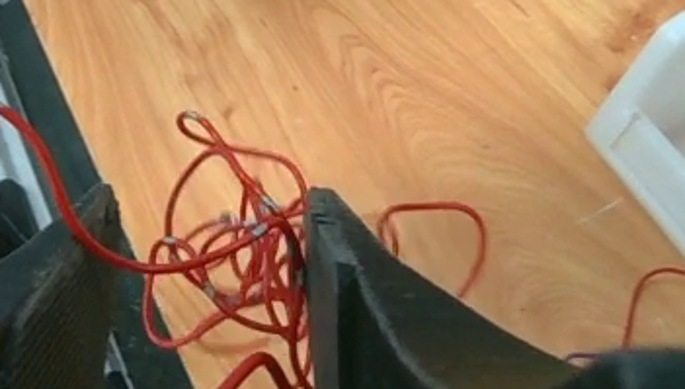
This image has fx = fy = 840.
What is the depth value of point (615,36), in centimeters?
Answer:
43.0 centimeters
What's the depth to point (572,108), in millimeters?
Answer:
424 millimeters
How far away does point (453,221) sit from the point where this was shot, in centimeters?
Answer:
42.3 centimeters
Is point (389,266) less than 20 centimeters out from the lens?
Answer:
Yes
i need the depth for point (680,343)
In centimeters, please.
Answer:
37.5 centimeters
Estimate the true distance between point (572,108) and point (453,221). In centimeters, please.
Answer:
8.1 centimeters
